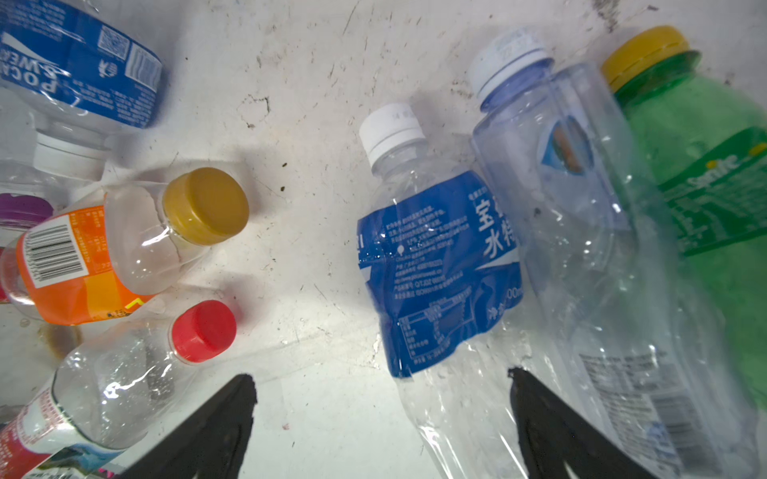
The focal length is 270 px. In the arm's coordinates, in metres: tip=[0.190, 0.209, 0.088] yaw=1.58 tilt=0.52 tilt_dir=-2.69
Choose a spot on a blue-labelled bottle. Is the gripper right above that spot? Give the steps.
Blue-labelled bottle: at (436, 266)
Where the gripper would land: (388, 355)
Gap right in the picture ≈ 0.019 m
Gap up in the picture ≈ 0.037 m
Picture right, in the arm's axes = (cos(yaw), sin(yaw)) = (cos(1.58), sin(1.58)) = (-0.009, 1.000)
Picture up, in the arm's axes = (-sin(yaw), cos(yaw)) = (-1.000, -0.009)
Move = gap right * picture right + gap up * picture up = 0.019 * (-0.009, 1.000) + 0.037 * (-1.000, -0.009) = (-0.037, 0.019) m
New position = tip + move = (0.190, 0.209) + (-0.037, 0.019) = (0.153, 0.228) m
Distance to move = sqrt((-0.037)^2 + 0.019^2) = 0.042 m
Lined up (within 0.02 m)? 0.042 >= 0.02, so no
